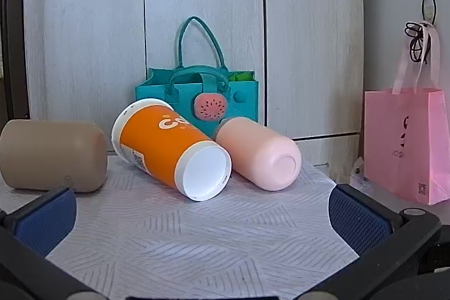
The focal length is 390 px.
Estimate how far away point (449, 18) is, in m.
0.775
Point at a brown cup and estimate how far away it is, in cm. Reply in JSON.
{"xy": [42, 155], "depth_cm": 36.7}
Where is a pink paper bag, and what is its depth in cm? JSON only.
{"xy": [405, 124], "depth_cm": 87.0}
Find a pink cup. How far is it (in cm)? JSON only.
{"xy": [264, 157], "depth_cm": 38.8}
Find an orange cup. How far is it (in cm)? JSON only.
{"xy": [150, 136], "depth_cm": 41.0}
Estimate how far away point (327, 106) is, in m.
1.209
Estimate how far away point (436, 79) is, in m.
0.821
